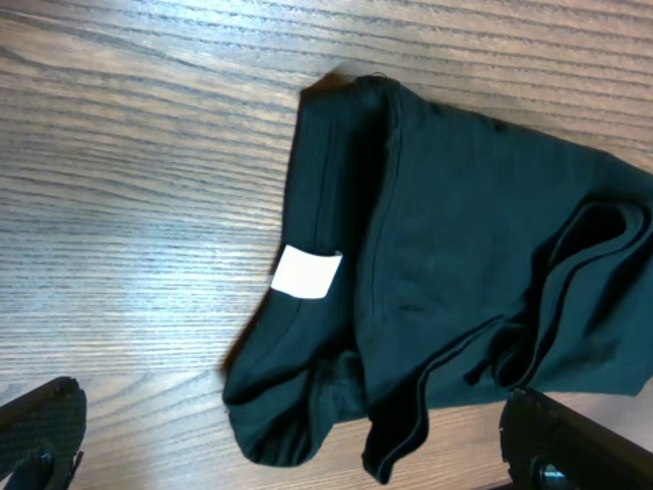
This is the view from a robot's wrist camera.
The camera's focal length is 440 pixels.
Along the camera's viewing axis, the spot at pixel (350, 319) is 10.4 in out.
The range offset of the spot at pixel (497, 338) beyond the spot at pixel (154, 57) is 6.6 in.
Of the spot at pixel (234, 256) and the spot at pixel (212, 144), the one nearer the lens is the spot at pixel (212, 144).
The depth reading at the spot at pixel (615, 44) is 9.6 in.
